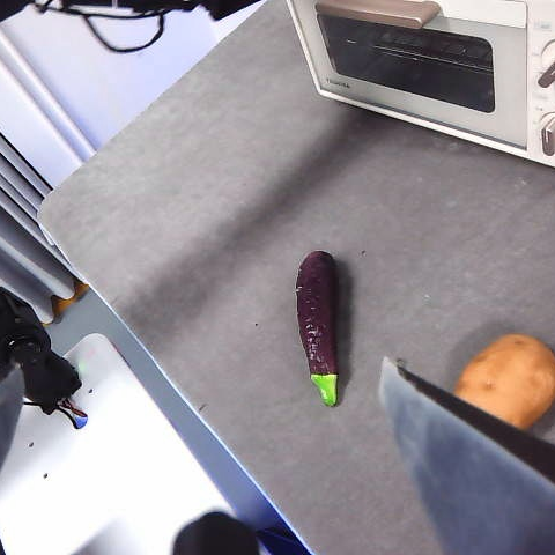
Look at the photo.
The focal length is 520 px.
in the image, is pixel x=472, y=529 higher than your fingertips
No

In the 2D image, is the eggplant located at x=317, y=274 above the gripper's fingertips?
Yes

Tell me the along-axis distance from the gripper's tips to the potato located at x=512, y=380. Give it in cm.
About 22.0cm

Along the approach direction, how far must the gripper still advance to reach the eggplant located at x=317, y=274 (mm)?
About 390mm

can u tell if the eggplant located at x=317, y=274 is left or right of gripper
Right

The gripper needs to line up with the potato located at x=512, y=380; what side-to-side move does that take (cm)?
22.7cm right

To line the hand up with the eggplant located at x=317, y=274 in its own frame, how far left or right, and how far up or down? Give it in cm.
11.4cm right, 12.3cm down

